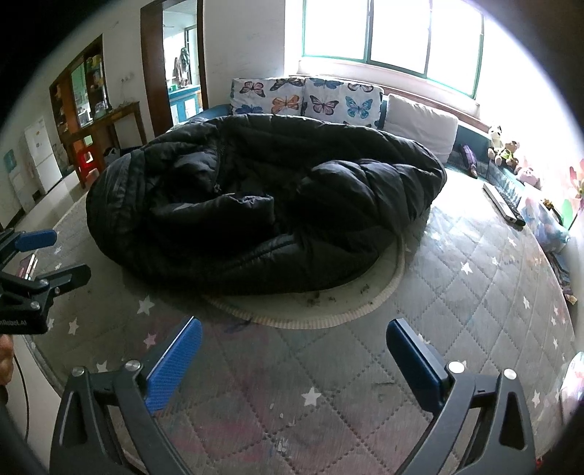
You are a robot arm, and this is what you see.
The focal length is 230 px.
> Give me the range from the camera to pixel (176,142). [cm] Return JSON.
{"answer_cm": 23}
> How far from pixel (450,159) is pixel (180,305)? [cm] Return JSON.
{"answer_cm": 187}
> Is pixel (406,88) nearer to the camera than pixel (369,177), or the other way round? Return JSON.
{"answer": "pixel (369,177)"}
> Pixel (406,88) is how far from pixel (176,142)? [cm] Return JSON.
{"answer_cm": 235}
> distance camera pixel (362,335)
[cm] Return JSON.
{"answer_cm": 19}
